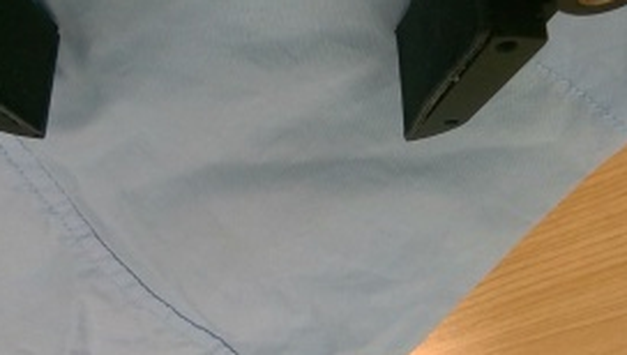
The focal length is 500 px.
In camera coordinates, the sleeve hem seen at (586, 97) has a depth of 10 cm.
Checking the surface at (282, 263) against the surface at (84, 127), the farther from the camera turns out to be the surface at (282, 263).
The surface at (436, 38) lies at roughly 7 cm from the camera.
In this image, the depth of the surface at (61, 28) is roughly 9 cm.
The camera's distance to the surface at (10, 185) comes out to 12 cm.
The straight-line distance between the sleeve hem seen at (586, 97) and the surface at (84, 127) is 11 cm.
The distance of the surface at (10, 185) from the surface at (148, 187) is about 3 cm.
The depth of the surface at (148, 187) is 12 cm.
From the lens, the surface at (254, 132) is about 11 cm away.
